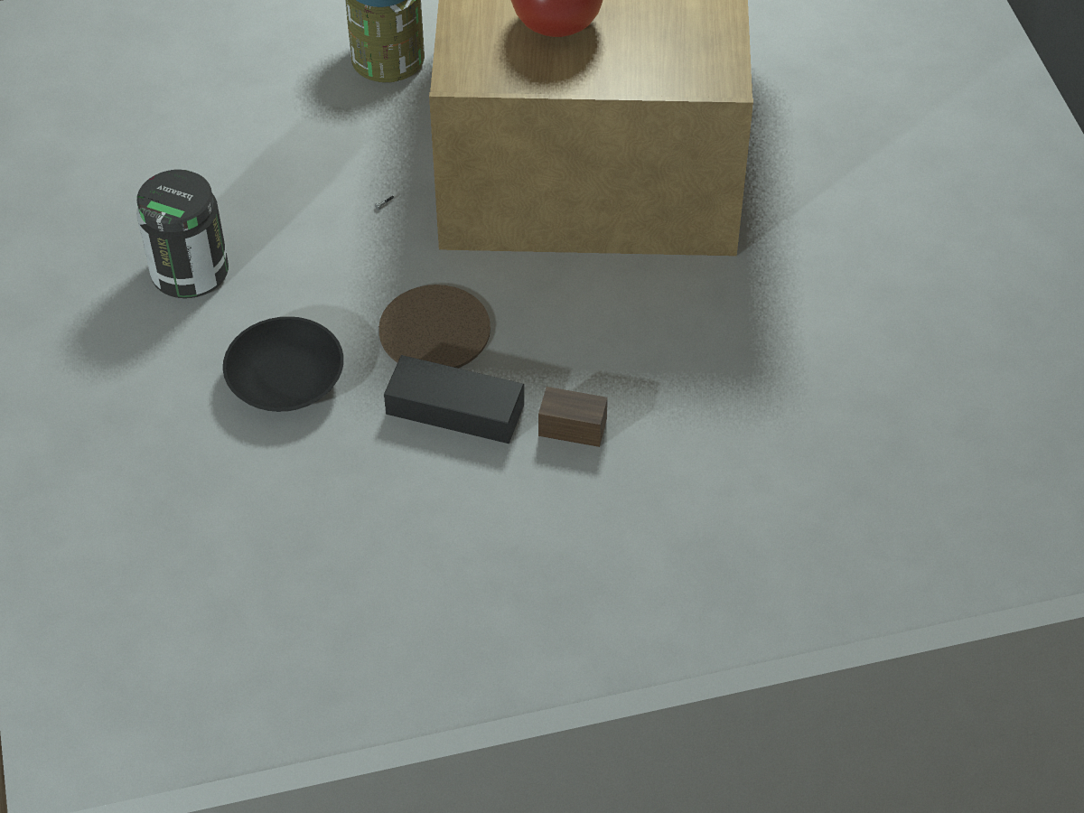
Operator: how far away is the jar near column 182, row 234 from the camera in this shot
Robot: About 1.8 meters from the camera.
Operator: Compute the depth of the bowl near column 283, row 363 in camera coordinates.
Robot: Maybe 1.9 meters.
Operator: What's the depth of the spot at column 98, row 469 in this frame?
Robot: That's 1.8 meters.
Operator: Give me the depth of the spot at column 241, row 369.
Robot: It's roughly 1.8 meters from the lens.
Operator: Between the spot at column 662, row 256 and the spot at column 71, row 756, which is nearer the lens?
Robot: I'd say the spot at column 71, row 756.
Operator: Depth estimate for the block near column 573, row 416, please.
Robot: I'd estimate 1.8 meters.
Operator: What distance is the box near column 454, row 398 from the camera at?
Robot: That's 1.8 meters.
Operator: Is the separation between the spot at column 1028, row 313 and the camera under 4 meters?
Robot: Yes.
